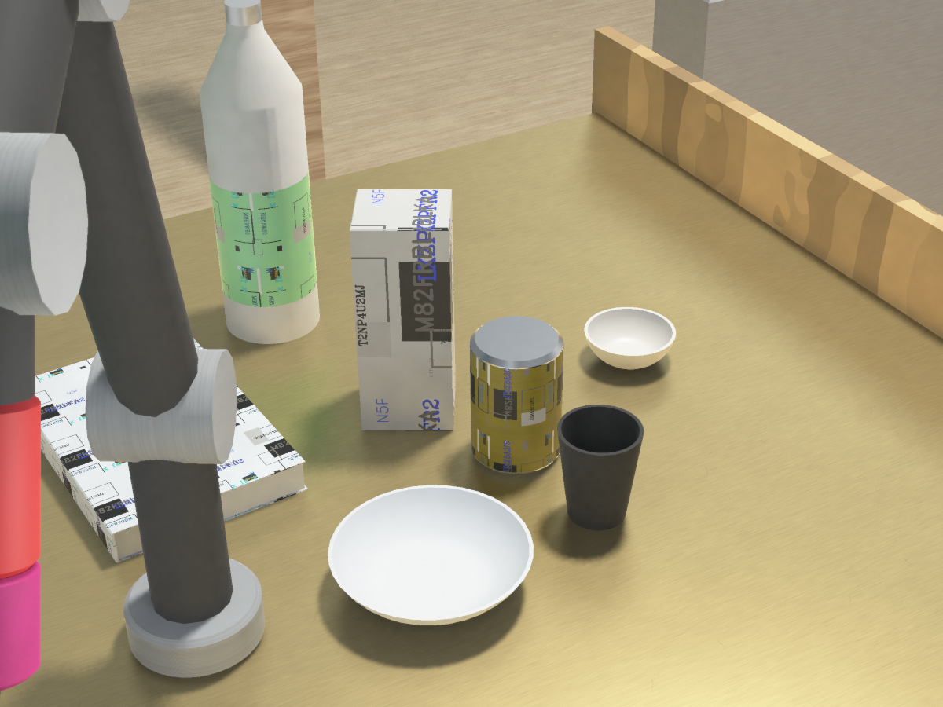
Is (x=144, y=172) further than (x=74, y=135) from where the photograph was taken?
Yes

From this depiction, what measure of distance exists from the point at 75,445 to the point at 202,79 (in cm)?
250.0

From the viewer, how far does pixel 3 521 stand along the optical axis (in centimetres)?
59.3

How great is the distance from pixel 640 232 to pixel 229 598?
685mm

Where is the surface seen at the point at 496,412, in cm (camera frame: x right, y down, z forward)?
(1.9, 4.6, 117.5)

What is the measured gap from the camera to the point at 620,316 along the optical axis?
136.8 centimetres

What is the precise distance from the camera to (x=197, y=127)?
10.965 feet

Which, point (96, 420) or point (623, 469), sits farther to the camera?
point (623, 469)

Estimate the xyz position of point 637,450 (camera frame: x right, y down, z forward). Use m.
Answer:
(0.124, 0.072, 1.115)

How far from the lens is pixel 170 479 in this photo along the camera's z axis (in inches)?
37.43

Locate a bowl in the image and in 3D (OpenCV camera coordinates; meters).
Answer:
(629, 336), at (0.145, -0.015, 1.368)

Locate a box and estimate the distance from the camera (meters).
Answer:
(404, 308), 1.194 meters

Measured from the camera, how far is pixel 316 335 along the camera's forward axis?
4.552ft

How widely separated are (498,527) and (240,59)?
0.45 meters

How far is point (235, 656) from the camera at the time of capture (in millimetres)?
1025

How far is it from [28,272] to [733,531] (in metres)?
0.71

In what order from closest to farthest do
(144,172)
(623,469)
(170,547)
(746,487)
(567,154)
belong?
(144,172)
(170,547)
(623,469)
(746,487)
(567,154)

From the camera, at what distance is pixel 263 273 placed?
4.381ft

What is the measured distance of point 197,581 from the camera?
3.281 ft
